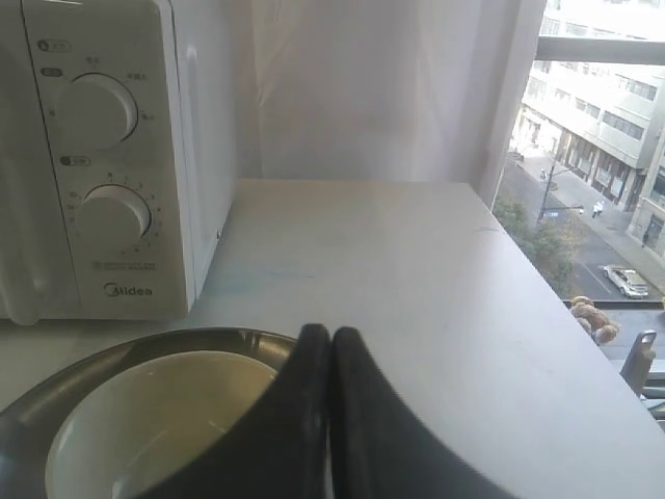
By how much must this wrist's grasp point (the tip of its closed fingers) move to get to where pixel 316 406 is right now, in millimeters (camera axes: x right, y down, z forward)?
(-2, -3, -38)

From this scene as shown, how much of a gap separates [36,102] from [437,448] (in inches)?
14.07

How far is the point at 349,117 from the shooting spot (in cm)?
81.0

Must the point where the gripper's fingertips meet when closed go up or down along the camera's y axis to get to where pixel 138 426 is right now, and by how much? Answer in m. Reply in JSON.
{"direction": "down", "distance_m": 0.088}

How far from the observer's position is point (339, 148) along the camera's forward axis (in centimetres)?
83.2

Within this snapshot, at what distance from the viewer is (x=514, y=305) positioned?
0.501m

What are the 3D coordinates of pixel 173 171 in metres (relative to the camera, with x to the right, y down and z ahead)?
(-0.114, -0.042, 0.370)

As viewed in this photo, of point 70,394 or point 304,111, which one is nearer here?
point 70,394

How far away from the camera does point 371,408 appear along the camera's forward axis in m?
0.082

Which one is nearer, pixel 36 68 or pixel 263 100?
pixel 36 68

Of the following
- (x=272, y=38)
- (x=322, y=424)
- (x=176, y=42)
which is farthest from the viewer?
(x=272, y=38)

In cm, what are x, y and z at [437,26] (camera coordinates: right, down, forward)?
(15.7, -29.7, 75.5)

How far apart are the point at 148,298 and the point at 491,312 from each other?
0.310 m

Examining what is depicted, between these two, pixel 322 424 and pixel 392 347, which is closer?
pixel 322 424

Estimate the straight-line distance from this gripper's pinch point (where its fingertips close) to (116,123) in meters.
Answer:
0.276

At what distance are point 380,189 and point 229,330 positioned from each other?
41.7 cm

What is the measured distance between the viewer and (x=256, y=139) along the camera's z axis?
0.820 meters

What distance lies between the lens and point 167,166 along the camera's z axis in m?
0.367

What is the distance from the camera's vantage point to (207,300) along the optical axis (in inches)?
19.04

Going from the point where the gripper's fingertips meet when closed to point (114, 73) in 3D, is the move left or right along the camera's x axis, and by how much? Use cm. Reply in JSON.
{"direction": "left", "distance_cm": 13.9}

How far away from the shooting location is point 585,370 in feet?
1.367

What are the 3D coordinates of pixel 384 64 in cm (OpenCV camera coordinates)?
(8.1, -24.8, 77.6)

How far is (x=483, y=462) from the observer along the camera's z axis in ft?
1.085

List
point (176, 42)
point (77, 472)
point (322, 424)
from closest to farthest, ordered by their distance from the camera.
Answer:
point (322, 424), point (77, 472), point (176, 42)

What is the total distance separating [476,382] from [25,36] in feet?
1.288

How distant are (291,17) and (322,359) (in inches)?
28.49

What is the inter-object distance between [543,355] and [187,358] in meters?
0.291
